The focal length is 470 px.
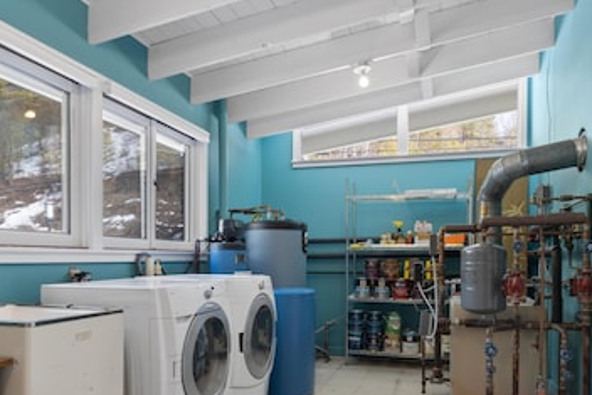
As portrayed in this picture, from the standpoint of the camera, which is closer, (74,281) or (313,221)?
(74,281)

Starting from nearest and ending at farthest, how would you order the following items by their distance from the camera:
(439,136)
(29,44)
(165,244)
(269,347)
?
(29,44), (269,347), (165,244), (439,136)

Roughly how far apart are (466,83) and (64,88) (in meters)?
3.62

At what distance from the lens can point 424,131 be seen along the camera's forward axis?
5.19 m

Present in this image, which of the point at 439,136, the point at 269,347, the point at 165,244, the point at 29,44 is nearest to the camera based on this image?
the point at 29,44

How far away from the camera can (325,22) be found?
3.23m

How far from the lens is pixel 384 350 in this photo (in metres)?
4.53

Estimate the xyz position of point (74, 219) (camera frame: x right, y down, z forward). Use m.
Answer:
(-1.31, 0.14, 2.81)

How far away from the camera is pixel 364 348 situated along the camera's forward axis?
4.60 meters

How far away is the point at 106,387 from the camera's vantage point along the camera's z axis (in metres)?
1.77

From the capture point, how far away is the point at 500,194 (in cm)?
327

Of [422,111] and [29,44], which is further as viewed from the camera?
[422,111]

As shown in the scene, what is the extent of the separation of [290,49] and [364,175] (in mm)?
1788

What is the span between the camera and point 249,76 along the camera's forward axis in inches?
157

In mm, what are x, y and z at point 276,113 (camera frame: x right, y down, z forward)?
(-183, -779, 4663)

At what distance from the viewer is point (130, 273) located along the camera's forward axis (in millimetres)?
3195

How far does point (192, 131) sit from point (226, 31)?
3.14ft

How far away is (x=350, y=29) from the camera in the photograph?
3.73m

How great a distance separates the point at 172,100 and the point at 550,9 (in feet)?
9.27

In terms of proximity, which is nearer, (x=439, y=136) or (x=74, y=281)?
(x=74, y=281)

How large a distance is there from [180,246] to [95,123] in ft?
4.45

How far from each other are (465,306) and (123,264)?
223 cm

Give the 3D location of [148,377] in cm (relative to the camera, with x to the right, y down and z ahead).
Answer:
(-65, 80, 199)
